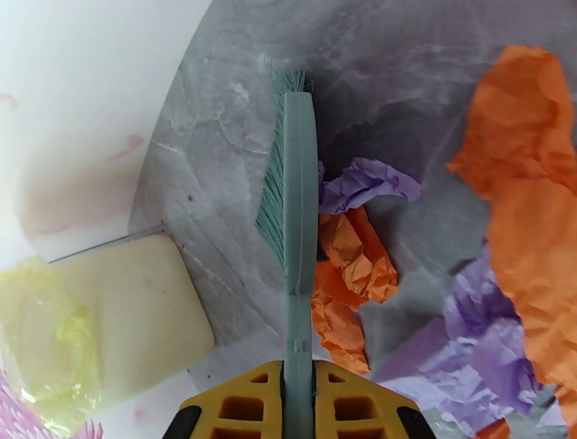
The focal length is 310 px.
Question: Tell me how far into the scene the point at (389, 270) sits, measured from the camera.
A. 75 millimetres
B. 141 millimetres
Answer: B

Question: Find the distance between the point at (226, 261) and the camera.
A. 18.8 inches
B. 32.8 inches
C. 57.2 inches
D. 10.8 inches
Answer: D

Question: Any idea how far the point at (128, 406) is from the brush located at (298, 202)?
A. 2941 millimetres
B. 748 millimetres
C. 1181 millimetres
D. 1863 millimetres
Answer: B

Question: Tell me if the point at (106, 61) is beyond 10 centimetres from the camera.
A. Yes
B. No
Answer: A

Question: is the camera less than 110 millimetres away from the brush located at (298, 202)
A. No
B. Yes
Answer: B

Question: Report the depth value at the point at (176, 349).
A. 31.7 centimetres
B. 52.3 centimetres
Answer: A

